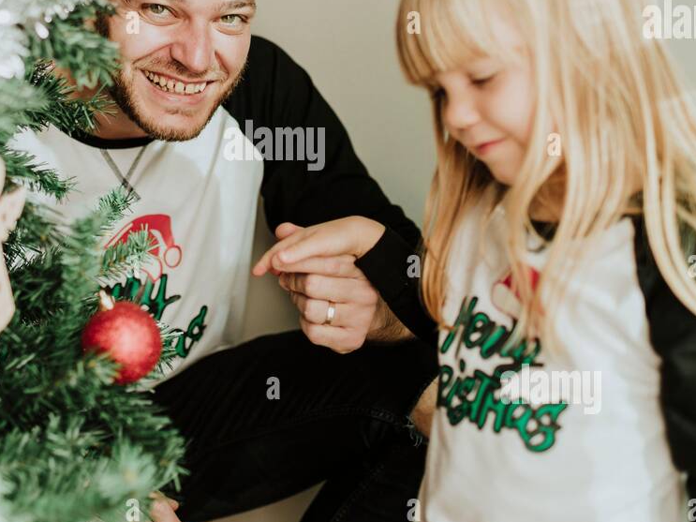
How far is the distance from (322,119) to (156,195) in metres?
0.22

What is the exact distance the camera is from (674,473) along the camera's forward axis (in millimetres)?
752

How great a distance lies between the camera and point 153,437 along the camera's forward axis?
0.69 m

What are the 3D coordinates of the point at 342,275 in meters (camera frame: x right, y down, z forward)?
(-0.01, 0.01, 0.86)

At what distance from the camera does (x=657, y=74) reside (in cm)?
71

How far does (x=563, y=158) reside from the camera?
710mm

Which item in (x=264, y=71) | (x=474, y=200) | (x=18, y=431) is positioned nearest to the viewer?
(x=18, y=431)

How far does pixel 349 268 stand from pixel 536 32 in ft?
1.02

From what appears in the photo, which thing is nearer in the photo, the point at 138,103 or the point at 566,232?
the point at 566,232

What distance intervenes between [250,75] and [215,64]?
0.36 ft

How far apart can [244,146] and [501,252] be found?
40 centimetres

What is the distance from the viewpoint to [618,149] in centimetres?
70

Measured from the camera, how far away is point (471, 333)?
2.54 ft

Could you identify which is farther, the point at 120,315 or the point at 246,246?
the point at 246,246

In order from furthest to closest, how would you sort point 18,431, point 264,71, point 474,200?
point 264,71
point 474,200
point 18,431

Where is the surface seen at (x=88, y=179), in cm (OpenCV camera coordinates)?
(-31, -10, 96)

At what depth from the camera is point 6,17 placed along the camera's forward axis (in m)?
0.55

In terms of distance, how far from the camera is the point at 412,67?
0.72 metres

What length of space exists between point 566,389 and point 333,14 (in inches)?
20.3

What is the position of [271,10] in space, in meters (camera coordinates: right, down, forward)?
(-0.09, -0.31, 0.99)

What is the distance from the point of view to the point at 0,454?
0.63 m

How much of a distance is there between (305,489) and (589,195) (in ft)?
1.81

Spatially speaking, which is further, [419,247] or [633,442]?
[419,247]
